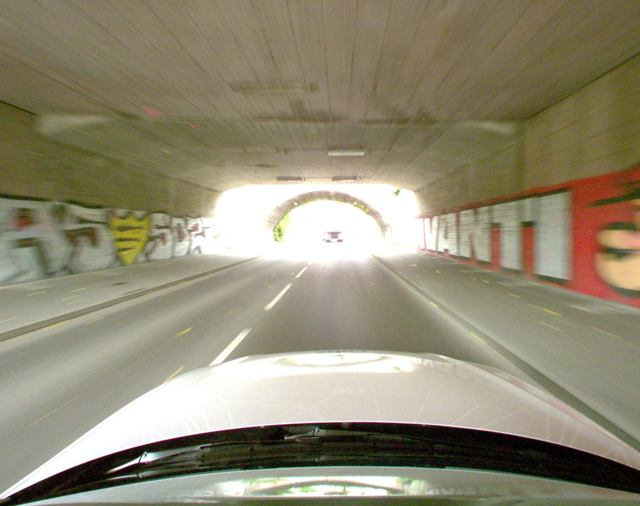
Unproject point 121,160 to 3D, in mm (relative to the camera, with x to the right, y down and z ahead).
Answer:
(-7639, -3556, 12392)

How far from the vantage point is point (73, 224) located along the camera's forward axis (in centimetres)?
1044

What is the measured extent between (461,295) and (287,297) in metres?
3.91

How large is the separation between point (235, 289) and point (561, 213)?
8.57 metres

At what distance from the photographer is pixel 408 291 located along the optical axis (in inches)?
314

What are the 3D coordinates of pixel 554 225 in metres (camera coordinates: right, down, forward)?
(6.01, -0.69, 7.71)

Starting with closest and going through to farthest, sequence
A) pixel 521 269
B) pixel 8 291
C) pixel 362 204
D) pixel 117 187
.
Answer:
pixel 8 291 → pixel 521 269 → pixel 117 187 → pixel 362 204

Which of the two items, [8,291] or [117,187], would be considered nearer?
[8,291]

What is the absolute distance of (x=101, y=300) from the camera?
7.18 metres

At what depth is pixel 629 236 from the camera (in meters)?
5.64

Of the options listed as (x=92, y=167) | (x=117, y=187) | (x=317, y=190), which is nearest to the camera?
(x=92, y=167)

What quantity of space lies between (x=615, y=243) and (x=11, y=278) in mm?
14160

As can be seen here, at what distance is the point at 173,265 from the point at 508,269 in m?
13.1

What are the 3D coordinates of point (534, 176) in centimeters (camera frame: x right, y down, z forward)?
(607, -213, 842)

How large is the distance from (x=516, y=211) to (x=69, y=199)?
1400 centimetres

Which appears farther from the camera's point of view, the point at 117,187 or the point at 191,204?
the point at 191,204

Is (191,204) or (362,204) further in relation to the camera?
(362,204)

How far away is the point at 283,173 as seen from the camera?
17.9 m

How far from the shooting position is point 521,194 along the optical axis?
910 centimetres

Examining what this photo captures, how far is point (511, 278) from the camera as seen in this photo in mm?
9110

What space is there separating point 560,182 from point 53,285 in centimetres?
1330

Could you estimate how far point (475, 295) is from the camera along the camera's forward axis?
688cm

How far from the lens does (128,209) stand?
13.0m
